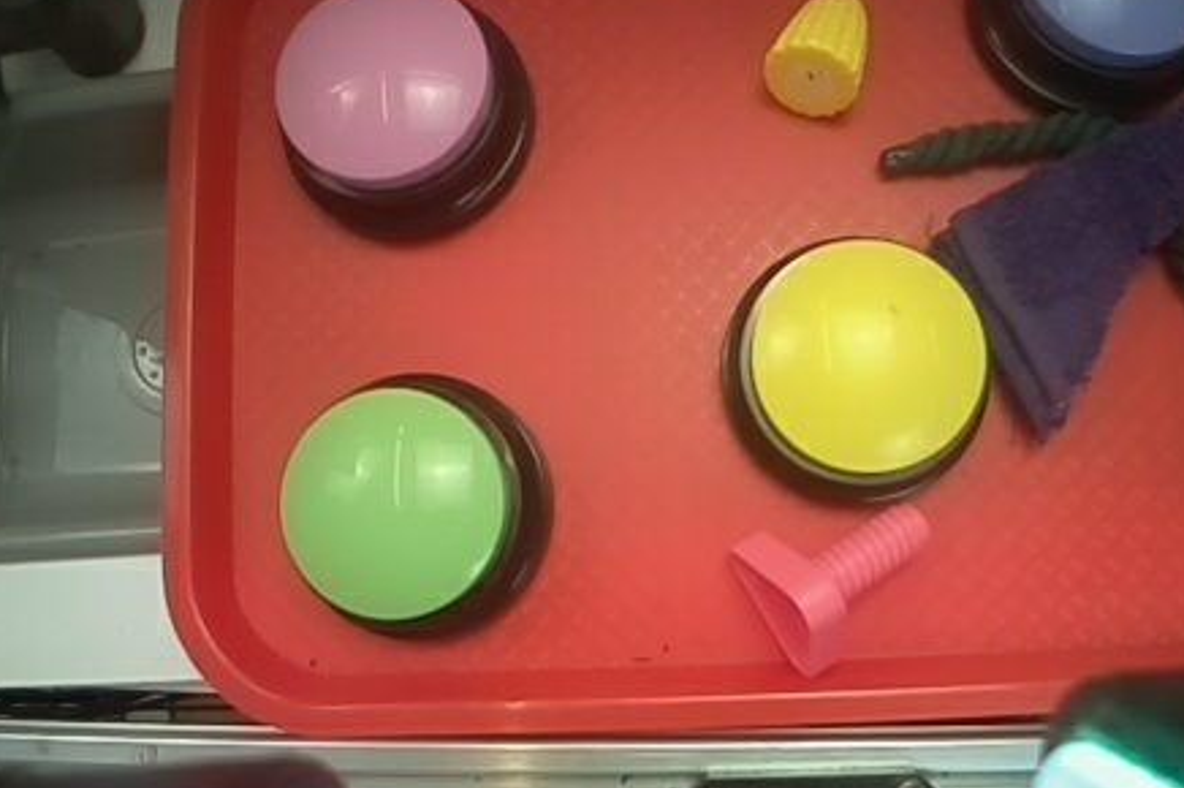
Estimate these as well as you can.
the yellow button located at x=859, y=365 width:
0.08 m.
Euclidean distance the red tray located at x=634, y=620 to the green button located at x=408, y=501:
0.08 m.
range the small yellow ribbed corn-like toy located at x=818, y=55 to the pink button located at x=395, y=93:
0.14 m.
